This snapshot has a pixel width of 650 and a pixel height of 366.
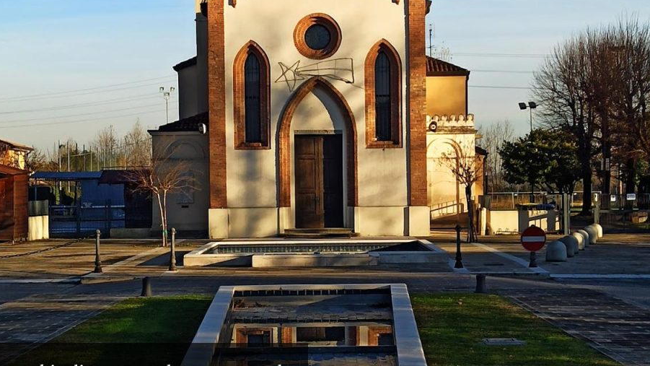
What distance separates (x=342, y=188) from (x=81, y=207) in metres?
11.7

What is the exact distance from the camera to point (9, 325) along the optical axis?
1295cm

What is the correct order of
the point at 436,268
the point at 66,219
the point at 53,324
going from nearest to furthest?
the point at 53,324 → the point at 436,268 → the point at 66,219

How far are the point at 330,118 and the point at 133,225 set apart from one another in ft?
34.0

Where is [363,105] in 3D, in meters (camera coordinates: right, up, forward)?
(1.64, 3.25, 34.09)

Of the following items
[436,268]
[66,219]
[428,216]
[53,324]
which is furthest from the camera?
[66,219]

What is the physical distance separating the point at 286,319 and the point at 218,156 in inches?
837

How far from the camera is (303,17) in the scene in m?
34.3

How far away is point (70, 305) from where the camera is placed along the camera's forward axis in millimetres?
15409

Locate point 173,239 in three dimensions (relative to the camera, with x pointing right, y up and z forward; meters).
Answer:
(-4.10, -1.52, 21.92)

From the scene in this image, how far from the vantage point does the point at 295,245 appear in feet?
87.0

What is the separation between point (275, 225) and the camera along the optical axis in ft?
111

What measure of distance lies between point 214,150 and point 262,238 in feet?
13.9

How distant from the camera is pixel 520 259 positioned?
2388 centimetres

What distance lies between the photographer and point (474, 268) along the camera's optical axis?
21.8 meters

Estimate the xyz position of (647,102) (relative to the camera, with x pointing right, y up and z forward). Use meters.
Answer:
(16.84, 4.18, 42.18)

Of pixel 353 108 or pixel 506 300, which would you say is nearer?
pixel 506 300

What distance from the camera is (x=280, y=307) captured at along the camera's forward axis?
47.3ft

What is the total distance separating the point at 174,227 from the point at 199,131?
4343mm

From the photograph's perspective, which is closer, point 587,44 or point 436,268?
point 436,268

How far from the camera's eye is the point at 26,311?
14.5 metres

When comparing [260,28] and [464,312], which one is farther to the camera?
[260,28]

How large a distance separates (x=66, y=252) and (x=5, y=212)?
571 centimetres
